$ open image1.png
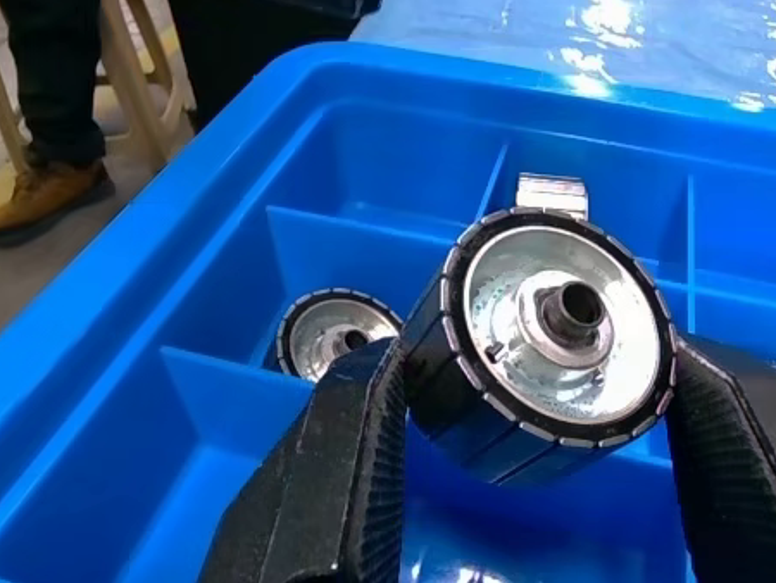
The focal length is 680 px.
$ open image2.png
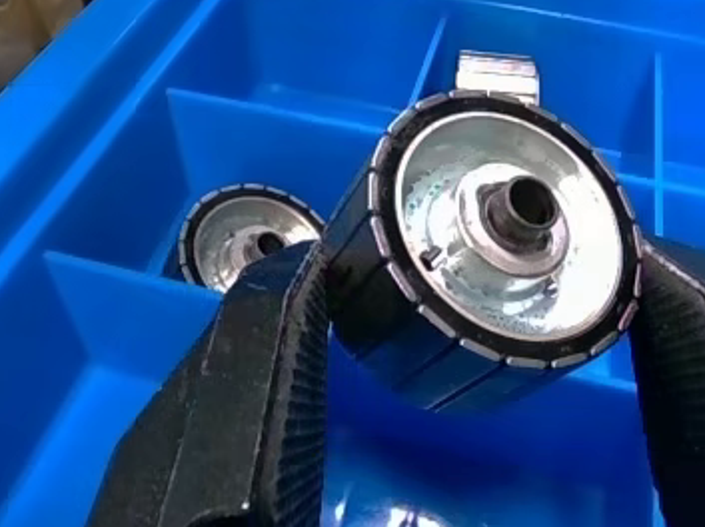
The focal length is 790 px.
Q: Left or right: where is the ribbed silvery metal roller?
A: right
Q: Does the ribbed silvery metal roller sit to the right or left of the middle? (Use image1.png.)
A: right
